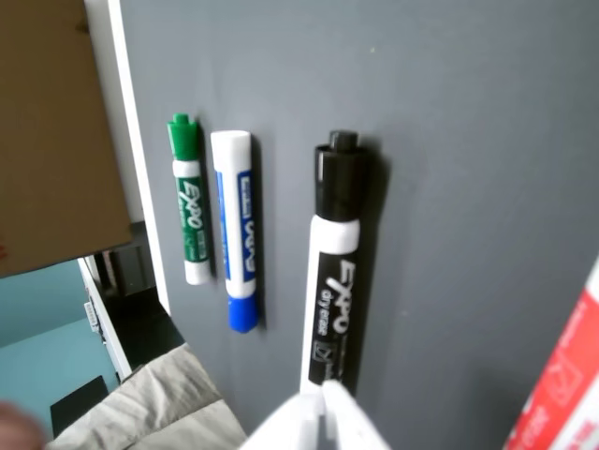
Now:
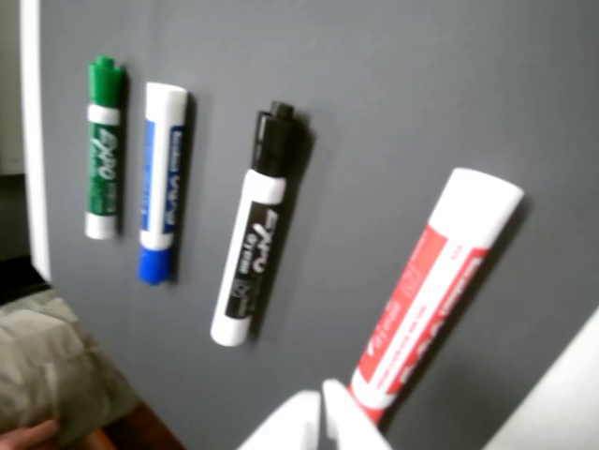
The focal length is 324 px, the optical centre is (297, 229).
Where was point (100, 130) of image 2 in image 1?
[184, 183]
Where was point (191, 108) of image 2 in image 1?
[256, 150]
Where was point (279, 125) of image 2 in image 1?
[340, 160]
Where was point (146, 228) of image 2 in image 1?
[229, 277]
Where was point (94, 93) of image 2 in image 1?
[175, 149]
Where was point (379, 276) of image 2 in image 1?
[508, 351]
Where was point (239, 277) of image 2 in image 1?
[318, 339]
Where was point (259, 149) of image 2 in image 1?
[321, 192]
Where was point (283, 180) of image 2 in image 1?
[355, 223]
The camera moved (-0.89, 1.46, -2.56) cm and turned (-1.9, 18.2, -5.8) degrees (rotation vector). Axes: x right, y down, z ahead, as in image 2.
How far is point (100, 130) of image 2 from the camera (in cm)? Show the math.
In image 1: (184, 183)
Lens distortion: small
With the camera's turn undone = (184, 183) rotated by (1.9, -18.2, 5.8) degrees = (55, 143)
Shift in x = 55 − 100 = -45 px
Pixels from centre = 55 − 297 = -242 px
Depth = (focal length × move right − pixels from centre × move ahead) / shift = (324 × (-0.89) − (-242) × (-2.56)) / (-45) = (-288.36 − 619.52) / (-45) = -907.88 / (-45) = 20.2 cm
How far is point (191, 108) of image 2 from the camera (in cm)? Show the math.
In image 1: (256, 150)
Lens distortion: small
With the camera's turn undone = (256, 150) rotated by (1.9, -18.2, 5.8) degrees = (152, 121)
Shift in x = 152 − 191 = -39 px
Pixels from centre = 152 − 297 = -145 px
Depth = (focal length × move right − pixels from centre × move ahead) / shift = (324 × (-0.89) − (-145) × (-2.56)) / (-39) = (-288.36 − 371.2) / (-39) = -659.56 / (-39) = 16.9 cm
